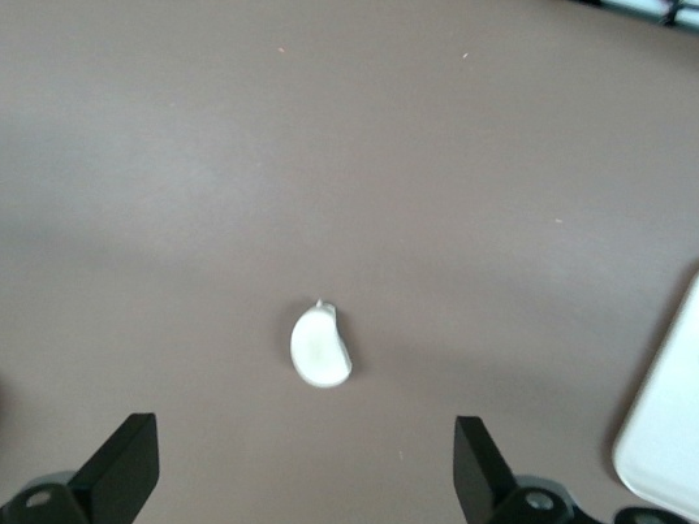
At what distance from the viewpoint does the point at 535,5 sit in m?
0.421

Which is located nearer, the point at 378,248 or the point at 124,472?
the point at 124,472

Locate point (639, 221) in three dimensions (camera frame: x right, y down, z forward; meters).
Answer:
(0.248, -0.035, 0.434)

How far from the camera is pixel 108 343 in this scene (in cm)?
44.2

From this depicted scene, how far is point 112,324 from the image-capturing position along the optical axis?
44.1cm

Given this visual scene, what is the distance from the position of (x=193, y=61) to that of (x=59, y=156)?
144 millimetres

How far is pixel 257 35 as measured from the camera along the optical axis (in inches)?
16.64

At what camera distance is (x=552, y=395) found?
44.5 centimetres

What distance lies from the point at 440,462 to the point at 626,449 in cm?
16.0

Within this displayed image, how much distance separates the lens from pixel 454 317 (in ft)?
1.445

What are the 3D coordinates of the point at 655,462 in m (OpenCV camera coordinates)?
(0.264, 0.173, 0.442)

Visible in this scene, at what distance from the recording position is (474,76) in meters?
0.425

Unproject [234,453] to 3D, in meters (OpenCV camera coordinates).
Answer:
(-0.103, 0.171, 0.449)

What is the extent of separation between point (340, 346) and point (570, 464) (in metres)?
0.235

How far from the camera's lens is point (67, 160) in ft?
1.411

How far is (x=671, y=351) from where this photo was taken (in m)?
0.436

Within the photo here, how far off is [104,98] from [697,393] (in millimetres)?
570

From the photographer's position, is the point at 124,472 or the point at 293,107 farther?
the point at 293,107

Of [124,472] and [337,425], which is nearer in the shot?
[124,472]

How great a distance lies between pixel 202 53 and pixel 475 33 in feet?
0.762

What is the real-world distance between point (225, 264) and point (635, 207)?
35.6 cm
